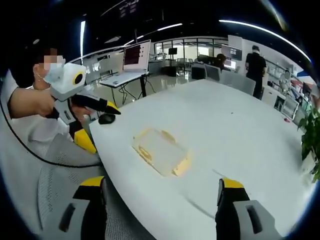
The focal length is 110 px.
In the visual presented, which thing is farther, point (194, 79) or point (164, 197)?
point (194, 79)

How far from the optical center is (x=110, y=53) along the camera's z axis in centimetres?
434.4

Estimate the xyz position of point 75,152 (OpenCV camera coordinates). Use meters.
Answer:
(-0.248, 0.071, 0.227)

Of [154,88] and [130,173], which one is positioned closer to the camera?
[130,173]

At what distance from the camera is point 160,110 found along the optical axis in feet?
1.669

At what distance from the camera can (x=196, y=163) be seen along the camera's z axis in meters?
0.271

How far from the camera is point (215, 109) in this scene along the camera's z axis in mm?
491

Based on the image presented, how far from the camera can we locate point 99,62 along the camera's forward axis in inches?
169.46

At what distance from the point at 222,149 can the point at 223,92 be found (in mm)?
623

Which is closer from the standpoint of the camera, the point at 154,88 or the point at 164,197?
the point at 164,197

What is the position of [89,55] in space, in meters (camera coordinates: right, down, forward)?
(-3.844, -3.929, 3.737)

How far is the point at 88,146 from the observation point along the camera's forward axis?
14.7 cm

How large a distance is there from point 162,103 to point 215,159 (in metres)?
0.413

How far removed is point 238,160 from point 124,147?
0.377m

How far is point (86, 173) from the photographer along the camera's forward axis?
0.216 meters

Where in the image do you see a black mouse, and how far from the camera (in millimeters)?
[106, 118], 454 millimeters

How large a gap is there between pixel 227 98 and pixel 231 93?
0.160 m

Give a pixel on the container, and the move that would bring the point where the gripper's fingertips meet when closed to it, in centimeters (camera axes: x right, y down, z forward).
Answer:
(161, 151), offset (-0.9, 1.6, 18.9)

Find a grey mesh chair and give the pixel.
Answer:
[55, 185]

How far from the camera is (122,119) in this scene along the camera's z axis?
47.8cm
